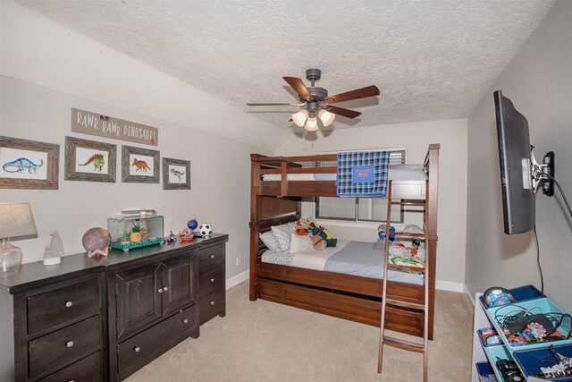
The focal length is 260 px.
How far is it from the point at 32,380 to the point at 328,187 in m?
2.79

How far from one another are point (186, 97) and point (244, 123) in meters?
1.14

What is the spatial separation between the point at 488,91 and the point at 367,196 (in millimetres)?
1798

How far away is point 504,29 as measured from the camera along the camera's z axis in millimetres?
1767

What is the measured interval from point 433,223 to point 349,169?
1.01 metres

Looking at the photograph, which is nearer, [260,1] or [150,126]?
[260,1]

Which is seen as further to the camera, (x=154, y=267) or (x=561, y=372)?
(x=154, y=267)

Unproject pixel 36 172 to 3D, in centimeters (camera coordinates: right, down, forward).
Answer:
(-190, -14, 195)

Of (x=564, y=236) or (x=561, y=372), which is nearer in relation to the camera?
(x=561, y=372)

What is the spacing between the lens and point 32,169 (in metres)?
1.93

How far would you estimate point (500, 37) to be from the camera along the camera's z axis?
1848 millimetres

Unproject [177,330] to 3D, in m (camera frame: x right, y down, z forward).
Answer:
(-1.04, 1.33, 2.46)

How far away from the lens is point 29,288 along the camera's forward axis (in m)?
1.52

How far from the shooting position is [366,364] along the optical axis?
2252 millimetres

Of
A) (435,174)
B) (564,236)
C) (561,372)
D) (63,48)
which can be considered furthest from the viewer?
(435,174)

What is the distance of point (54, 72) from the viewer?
76.8 inches

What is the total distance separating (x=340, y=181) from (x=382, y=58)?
1264mm

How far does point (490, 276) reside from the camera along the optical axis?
2.77 m

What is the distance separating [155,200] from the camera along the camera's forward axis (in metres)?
2.90

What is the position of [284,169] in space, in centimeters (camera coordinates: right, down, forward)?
(-2, -28, 334)

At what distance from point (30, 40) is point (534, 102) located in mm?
3522

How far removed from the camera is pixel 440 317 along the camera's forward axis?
310 cm

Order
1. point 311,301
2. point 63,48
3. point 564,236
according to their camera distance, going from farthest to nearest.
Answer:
point 311,301 → point 63,48 → point 564,236
